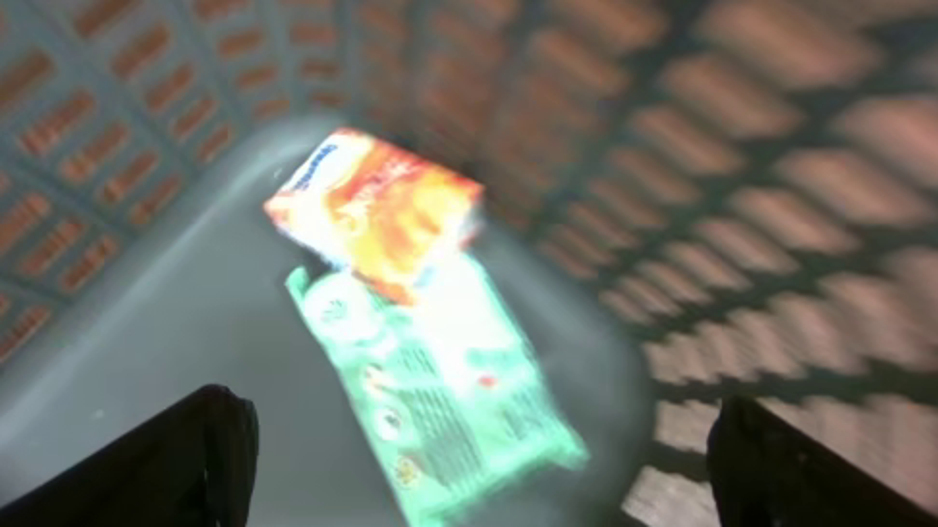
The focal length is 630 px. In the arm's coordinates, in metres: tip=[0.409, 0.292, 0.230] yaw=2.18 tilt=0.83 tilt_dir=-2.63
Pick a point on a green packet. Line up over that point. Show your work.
Green packet: at (464, 425)
Where the gripper would land: (430, 435)
Gap right in the image ≈ 0.014 m
Gap up in the image ≈ 0.004 m
Image right, in the arm's axes = (cos(yaw), sin(yaw)) = (cos(2.18), sin(2.18)) = (-0.572, 0.820)
Image up, in the arm's axes = (-sin(yaw), cos(yaw)) = (-0.820, -0.572)
Move = gap right × image right + gap up × image up = 0.014 × (-0.572, 0.820) + 0.004 × (-0.820, -0.572) = (-0.011, 0.009) m
New position = tip + move = (0.409, 0.292) + (-0.011, 0.009) = (0.398, 0.301) m
Length of the move = √((-0.011)² + 0.009²) = 0.014 m
Lined up already (within 0.02 m)? 0.014 < 0.02, so yes
